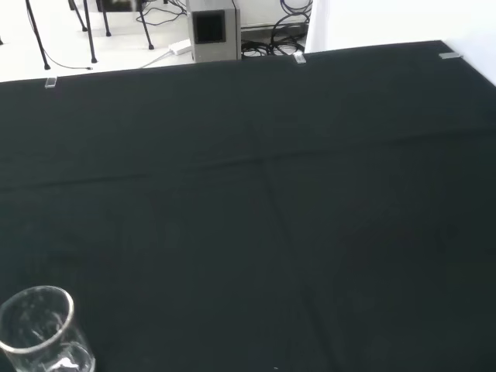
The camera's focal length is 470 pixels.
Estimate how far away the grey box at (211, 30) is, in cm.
222.8
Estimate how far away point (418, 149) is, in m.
0.753
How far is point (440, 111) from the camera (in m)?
0.838
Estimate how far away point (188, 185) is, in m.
0.685
